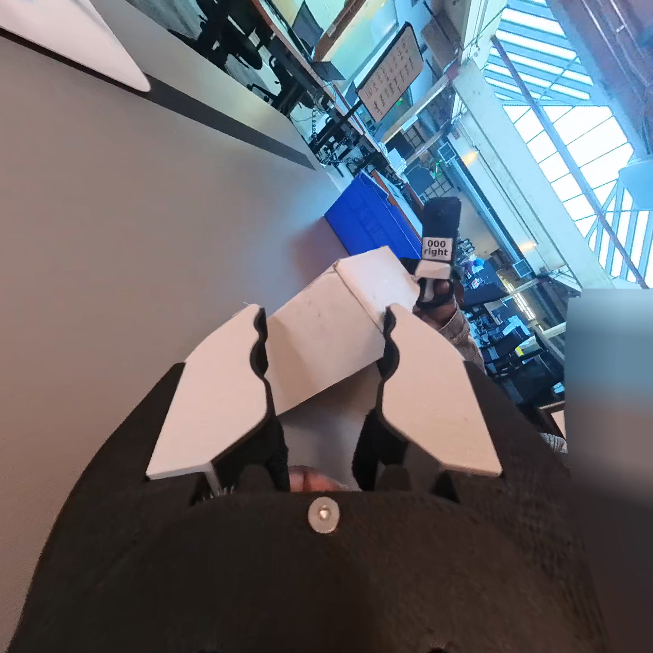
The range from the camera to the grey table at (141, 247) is 18.0cm.
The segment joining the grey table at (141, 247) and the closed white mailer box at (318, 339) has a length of 13.5cm.
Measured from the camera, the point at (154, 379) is 14.4cm away.
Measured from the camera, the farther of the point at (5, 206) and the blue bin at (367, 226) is the blue bin at (367, 226).
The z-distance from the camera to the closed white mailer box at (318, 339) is 14.5cm.
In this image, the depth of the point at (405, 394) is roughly 7.8cm.
